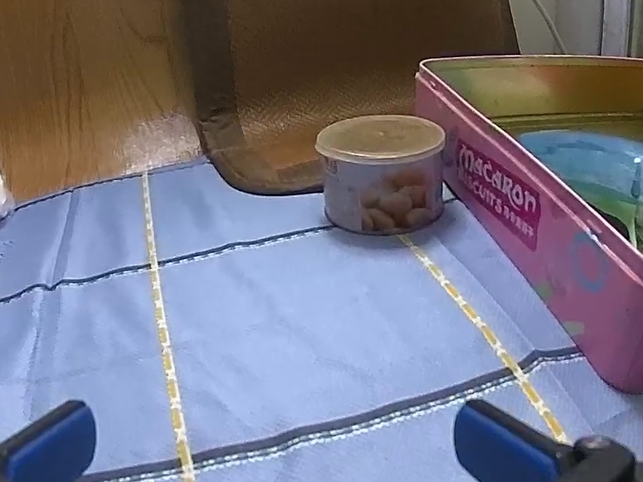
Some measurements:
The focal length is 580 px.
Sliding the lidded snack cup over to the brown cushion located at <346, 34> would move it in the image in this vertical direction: up.
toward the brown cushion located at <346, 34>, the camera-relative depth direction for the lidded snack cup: farther
